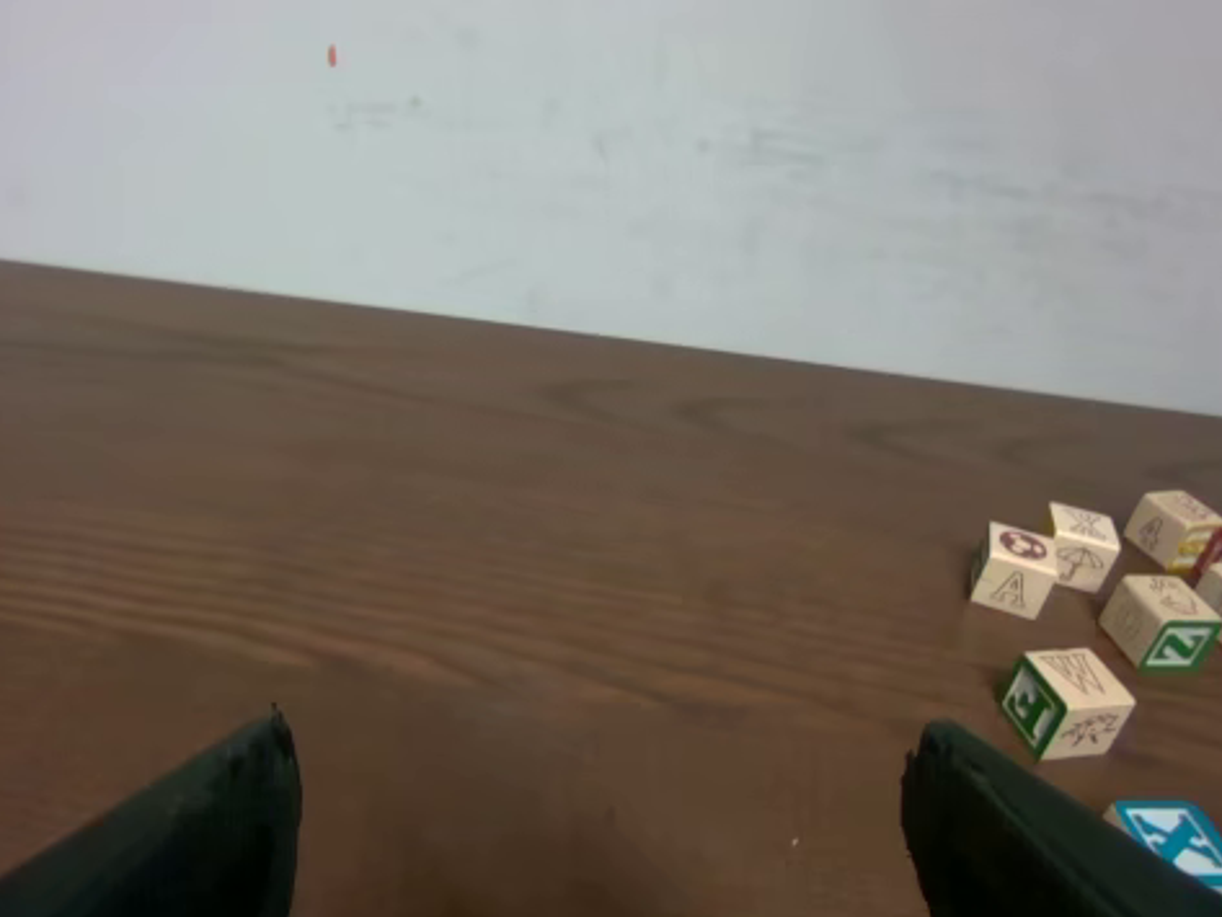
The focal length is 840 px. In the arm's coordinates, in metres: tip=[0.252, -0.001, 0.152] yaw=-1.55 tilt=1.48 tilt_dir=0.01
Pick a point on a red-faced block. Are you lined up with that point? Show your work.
Red-faced block: at (1220, 551)
Spot straight below the gripper: below the image
Error right in the image ≈ 0.330 m
Error up in the image ≈ 0.270 m
Image right, in the arm's axes = (cos(yaw), sin(yaw)) = (cos(-1.55), sin(-1.55)) = (0.021, -1.000)
Image up, in the arm's axes = (-sin(yaw), cos(yaw)) = (1.000, 0.021)
Move = error right × image right + error up × image up = 0.330 × (0.021, -1.000) + 0.270 × (1.000, 0.021) = (0.277, -0.324) m
Target = tip + move = (0.252, -0.001) + (0.277, -0.324) = (0.529, -0.325) m
Length of the move = √(0.277² + (-0.324)²) = 0.426 m
Lined up (within 0.02 m)? 0.426 ≥ 0.02, so no
